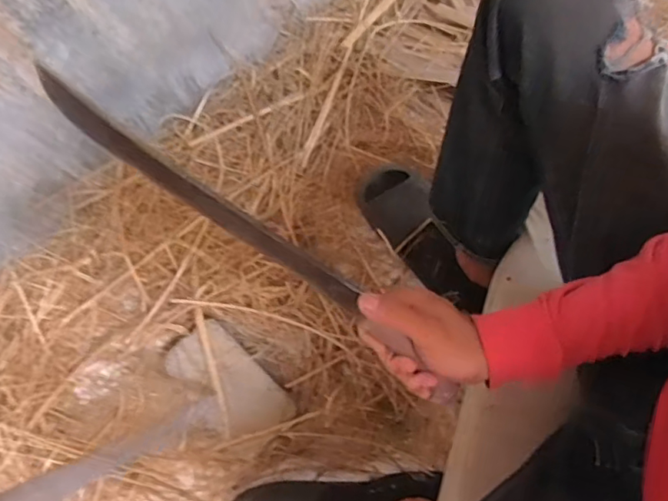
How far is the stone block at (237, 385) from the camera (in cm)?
82.0
